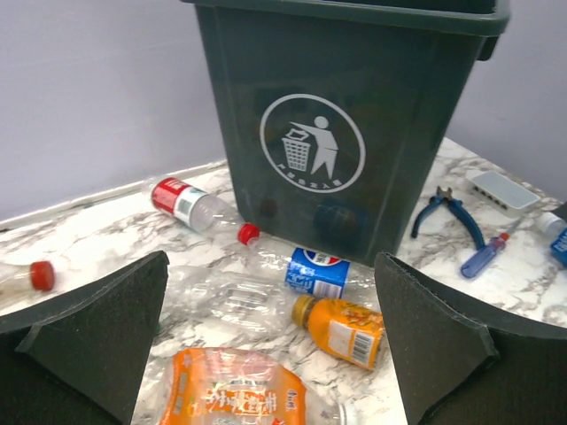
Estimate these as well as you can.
Prompt: Under 20 cm from my fingertips to the crushed orange-labelled bottle @ 343,328?
Response: no

Prompt: Under 10 cm from my fingertips to the dark green bin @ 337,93?
Response: no

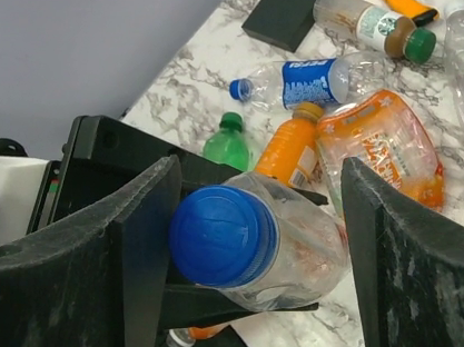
Prompt: Under 8 cm from my fingertips to the blue-labelled bottle @ 250,240?
Response: yes

Prompt: Under 20 cm from my fingertips to the orange bottle @ 288,160?
Response: no

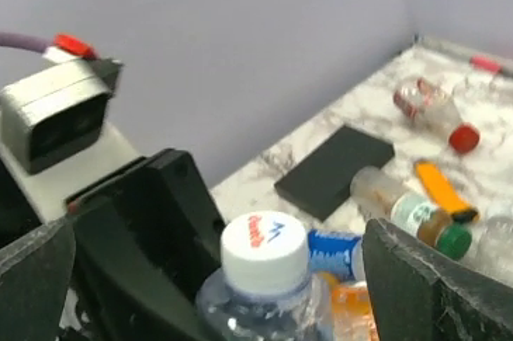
Prompt: Under 10 cm from my fingertips to the blue-labelled bottle @ 263,299?
Response: yes

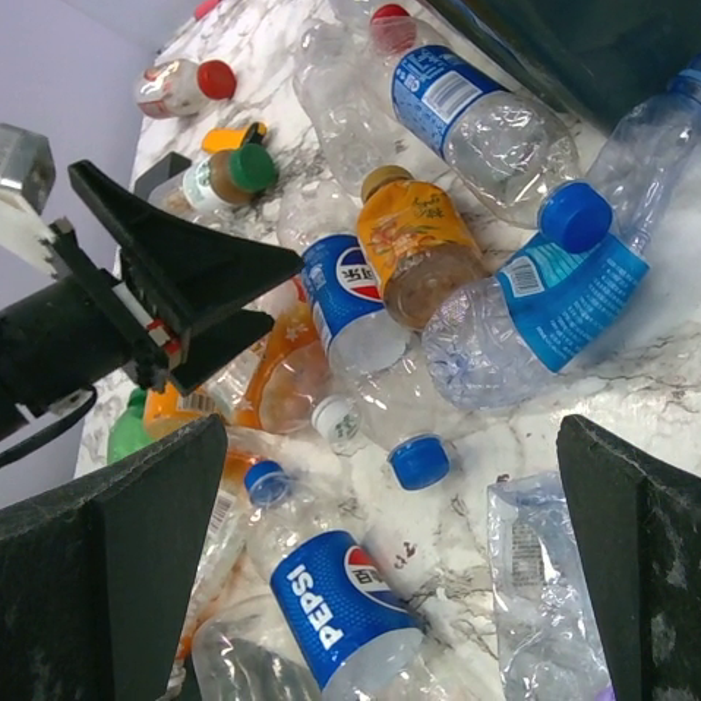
Prompt: Under 20 cm from my fingertips to the blue-labelled bottle @ 502,335?
Response: yes

